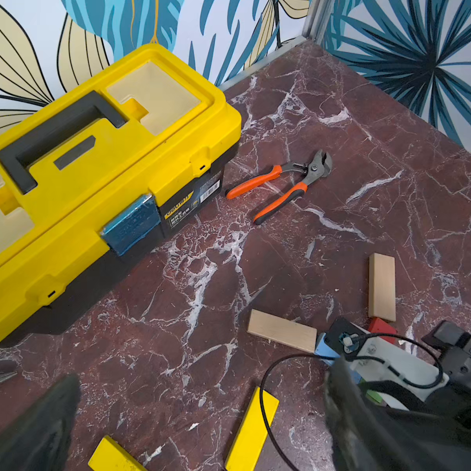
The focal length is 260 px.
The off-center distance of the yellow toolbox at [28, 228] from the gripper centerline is 158 mm to the left.
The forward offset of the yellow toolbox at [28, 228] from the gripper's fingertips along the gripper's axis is 158 mm.
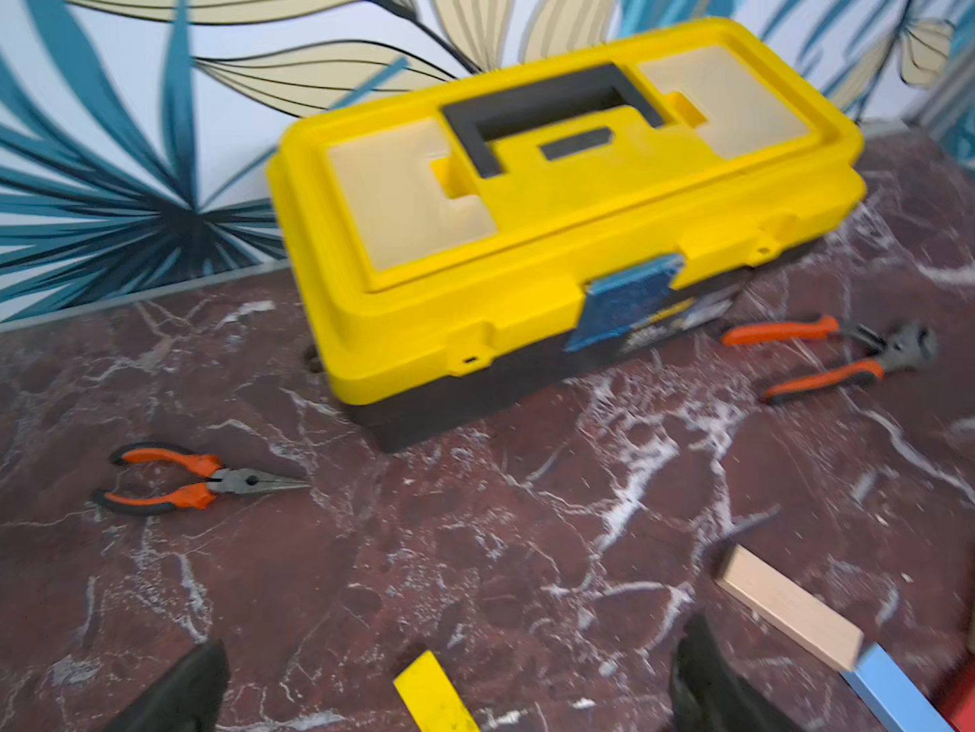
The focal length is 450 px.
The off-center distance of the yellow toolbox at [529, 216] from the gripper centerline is 45 mm to the right.
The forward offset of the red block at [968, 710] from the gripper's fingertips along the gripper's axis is 114 mm.
